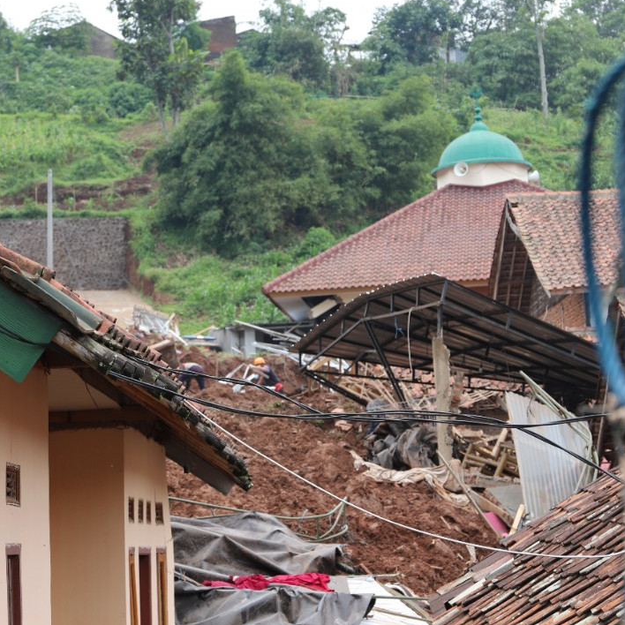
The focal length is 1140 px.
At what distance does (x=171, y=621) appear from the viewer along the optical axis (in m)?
10.7

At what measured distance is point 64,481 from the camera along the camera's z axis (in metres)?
9.35

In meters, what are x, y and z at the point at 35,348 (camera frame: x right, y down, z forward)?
(-1.59, 0.21, 6.51)

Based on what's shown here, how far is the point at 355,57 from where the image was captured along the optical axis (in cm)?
7551

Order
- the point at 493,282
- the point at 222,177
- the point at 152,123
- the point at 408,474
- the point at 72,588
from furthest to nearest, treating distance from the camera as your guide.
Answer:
the point at 152,123, the point at 222,177, the point at 493,282, the point at 408,474, the point at 72,588

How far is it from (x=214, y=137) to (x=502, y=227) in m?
27.5

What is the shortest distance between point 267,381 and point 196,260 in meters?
23.0

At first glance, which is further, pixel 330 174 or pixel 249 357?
pixel 330 174

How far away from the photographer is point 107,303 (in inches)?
1882

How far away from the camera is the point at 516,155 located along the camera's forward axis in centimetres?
4043

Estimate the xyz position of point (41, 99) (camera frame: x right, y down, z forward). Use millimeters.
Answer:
(-17136, -13502, 71602)

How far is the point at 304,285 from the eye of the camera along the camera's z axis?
3465 cm

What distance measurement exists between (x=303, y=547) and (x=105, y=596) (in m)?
6.27

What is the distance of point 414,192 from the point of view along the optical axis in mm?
54448

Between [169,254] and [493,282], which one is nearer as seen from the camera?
[493,282]

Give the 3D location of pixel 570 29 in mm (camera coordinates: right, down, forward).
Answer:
(16170, -17721, 71376)

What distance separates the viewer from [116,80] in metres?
75.2

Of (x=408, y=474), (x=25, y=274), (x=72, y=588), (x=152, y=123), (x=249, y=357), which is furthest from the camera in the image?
(x=152, y=123)

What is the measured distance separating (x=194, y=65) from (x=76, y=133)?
34.8 feet

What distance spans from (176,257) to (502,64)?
3205cm

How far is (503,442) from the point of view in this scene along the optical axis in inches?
833

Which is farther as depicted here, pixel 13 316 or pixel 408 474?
pixel 408 474

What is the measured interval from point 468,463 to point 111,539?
41.2 feet
